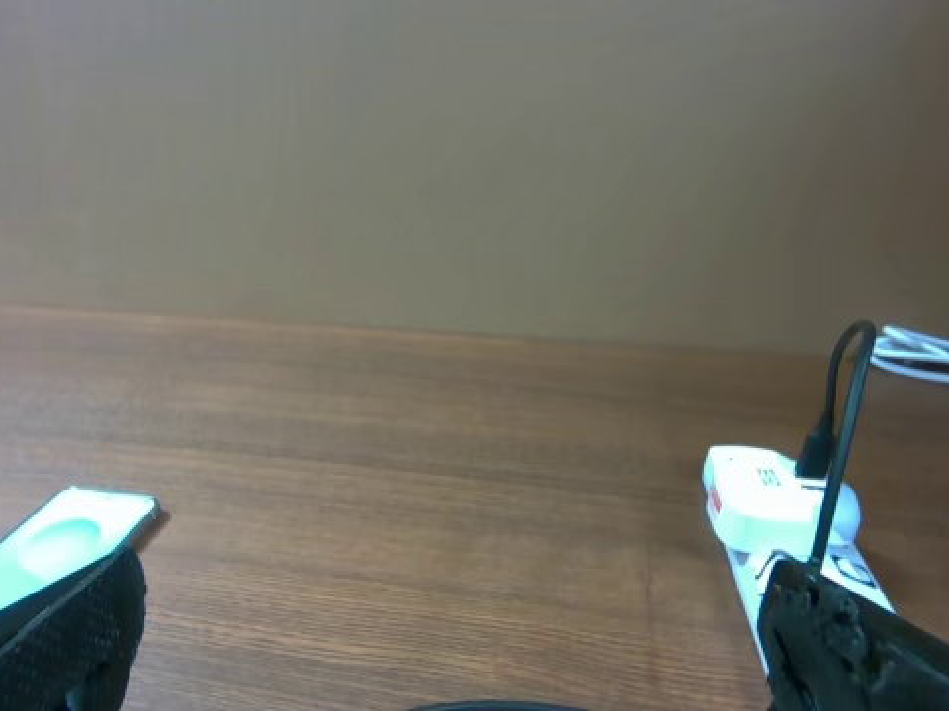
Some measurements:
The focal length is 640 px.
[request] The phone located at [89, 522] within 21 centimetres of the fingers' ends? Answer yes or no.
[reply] no
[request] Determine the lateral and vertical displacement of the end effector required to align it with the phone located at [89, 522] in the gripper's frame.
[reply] 21.2 centimetres left, 17.0 centimetres down
